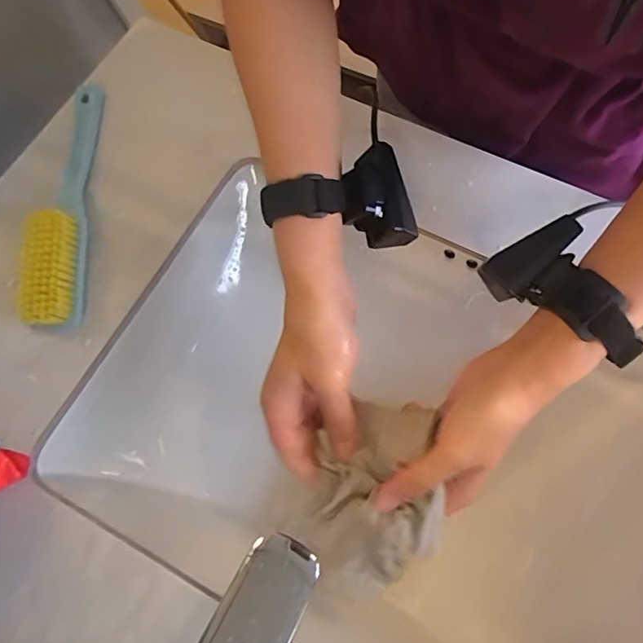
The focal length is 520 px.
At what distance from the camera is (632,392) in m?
0.408

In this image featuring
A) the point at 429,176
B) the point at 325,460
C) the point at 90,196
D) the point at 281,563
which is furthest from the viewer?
the point at 90,196

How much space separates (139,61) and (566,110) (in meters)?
0.401

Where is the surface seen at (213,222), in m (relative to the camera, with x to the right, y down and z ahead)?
(-0.090, -0.091, 0.475)

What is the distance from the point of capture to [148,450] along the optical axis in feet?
1.583

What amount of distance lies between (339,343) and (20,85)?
0.589 m

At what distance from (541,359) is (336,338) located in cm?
12.7

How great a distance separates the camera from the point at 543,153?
42.7 centimetres

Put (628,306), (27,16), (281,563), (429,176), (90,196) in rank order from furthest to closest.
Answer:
(27,16)
(90,196)
(429,176)
(628,306)
(281,563)

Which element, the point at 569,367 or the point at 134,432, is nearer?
the point at 569,367

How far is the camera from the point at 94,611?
0.391 meters

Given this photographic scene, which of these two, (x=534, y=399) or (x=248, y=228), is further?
(x=248, y=228)

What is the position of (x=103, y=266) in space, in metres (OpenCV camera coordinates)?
(-0.172, -0.049, 0.458)

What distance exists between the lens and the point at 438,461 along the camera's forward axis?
0.314m

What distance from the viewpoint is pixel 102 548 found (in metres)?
0.400

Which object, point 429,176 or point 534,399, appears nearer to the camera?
point 534,399

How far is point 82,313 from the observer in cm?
44.8

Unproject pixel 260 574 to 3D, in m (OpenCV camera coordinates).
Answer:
(-0.024, 0.112, 0.256)

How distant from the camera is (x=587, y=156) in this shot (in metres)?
0.395

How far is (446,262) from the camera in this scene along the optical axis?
1.504ft

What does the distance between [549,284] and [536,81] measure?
15.5 cm

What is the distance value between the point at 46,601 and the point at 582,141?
0.503m

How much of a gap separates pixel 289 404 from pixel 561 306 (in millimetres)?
183
